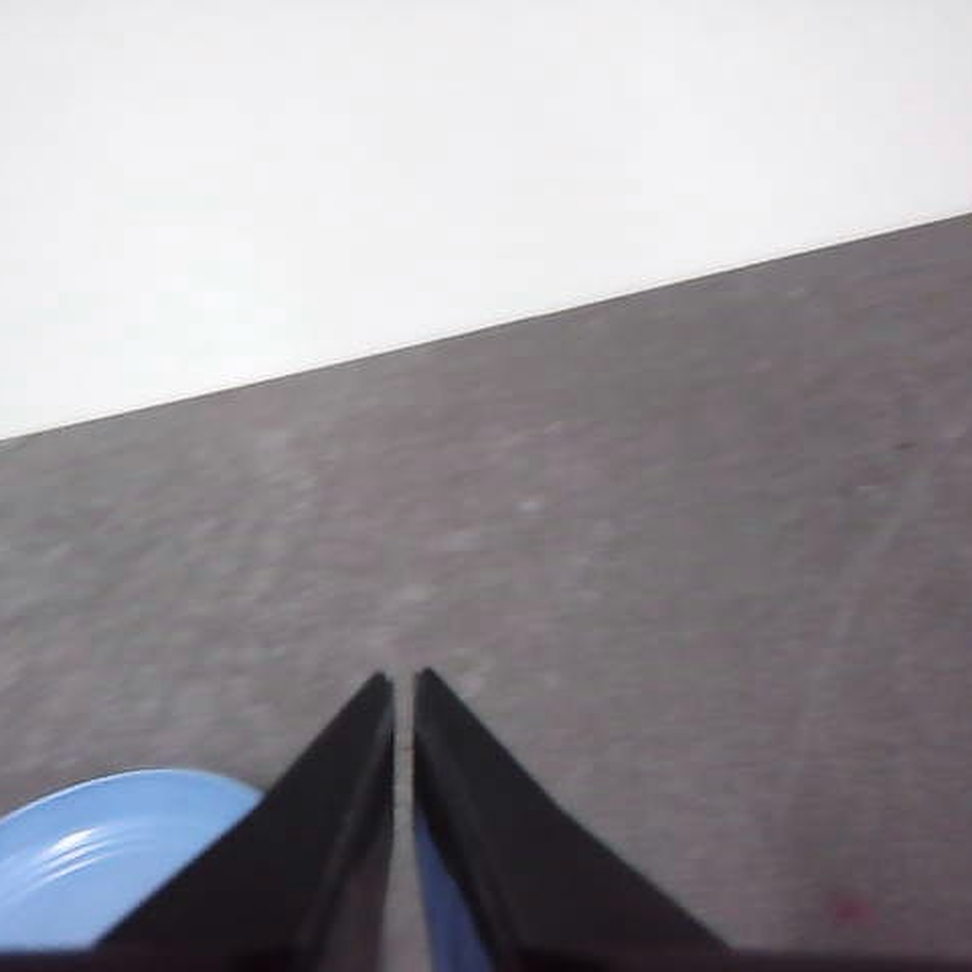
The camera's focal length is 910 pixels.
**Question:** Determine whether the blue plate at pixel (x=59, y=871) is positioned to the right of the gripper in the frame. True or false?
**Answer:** False

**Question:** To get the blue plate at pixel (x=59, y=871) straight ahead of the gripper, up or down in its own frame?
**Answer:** Down

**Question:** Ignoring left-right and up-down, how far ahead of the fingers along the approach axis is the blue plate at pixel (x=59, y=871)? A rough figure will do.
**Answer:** Approximately 0.19m

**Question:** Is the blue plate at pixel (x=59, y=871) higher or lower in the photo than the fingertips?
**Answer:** Lower

